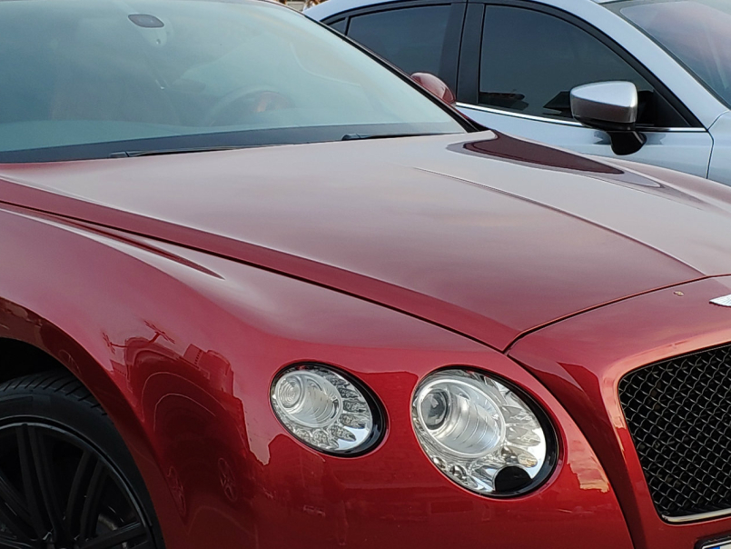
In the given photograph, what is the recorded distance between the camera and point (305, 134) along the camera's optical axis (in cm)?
384

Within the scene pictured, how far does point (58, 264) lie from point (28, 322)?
0.38ft

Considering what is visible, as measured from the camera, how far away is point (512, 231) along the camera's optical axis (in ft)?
10.1

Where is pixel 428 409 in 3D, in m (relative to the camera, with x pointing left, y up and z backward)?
(-0.10, -0.21, -2.61)

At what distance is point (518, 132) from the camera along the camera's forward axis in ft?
19.9

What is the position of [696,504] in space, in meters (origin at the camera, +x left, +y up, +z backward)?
(-0.54, -0.38, -2.76)

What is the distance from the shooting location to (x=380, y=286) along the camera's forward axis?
2.78 m

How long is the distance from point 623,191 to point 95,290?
3.93 feet

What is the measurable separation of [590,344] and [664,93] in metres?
3.13

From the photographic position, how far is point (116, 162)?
3477 millimetres

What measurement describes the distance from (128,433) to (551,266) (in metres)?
0.78

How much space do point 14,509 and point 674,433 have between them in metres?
1.17

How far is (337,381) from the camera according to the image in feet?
8.58

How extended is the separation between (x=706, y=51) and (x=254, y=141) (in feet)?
8.49

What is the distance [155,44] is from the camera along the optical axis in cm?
404

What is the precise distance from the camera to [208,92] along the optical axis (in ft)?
12.9

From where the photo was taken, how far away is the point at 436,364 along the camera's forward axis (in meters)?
2.62

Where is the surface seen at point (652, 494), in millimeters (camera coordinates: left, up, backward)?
(-459, -352, -2699)
